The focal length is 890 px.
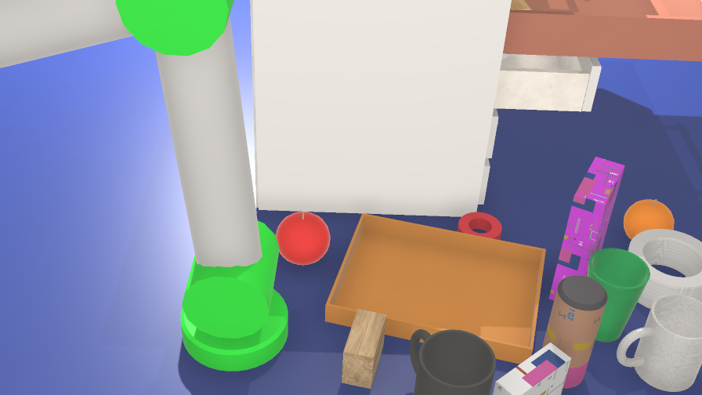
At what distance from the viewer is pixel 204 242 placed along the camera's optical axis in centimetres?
93.7

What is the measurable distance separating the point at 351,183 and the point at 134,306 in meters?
0.332

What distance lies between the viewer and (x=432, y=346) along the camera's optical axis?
945mm

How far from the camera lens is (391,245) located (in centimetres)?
119.9

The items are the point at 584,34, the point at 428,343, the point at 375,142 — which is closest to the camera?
the point at 428,343

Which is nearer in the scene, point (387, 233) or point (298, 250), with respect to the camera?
point (298, 250)

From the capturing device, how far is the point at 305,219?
3.734 feet

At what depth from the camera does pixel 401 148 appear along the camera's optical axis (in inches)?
46.71

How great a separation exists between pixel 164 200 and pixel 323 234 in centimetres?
26.3

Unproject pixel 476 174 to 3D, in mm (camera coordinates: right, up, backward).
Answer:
(171, 31, -1212)

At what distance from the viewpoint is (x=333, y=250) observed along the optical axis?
1.191m

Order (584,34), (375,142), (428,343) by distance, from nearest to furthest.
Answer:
(428,343), (584,34), (375,142)

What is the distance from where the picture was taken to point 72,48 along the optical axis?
0.824 metres

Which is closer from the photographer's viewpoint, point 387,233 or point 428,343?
point 428,343

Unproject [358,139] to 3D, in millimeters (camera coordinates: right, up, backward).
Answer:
(10, 77, -1177)

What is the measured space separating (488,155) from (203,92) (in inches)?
20.01

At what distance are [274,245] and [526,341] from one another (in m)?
0.324

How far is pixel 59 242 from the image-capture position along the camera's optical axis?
118.1 centimetres

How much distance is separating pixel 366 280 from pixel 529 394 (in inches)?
11.31

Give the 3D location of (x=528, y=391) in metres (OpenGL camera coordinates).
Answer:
(0.184, -0.201, -0.926)

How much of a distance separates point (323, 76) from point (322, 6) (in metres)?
0.095

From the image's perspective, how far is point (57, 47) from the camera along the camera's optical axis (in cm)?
81.8
